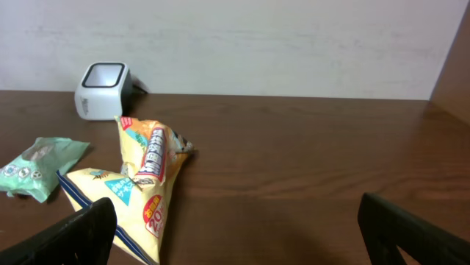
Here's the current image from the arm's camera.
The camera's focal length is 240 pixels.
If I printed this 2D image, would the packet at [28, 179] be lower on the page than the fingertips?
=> no
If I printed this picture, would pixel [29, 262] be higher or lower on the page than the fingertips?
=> lower
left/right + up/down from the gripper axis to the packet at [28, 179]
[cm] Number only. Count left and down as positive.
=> [25.1, 10.2]
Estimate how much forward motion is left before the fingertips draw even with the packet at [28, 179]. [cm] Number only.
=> 16.4
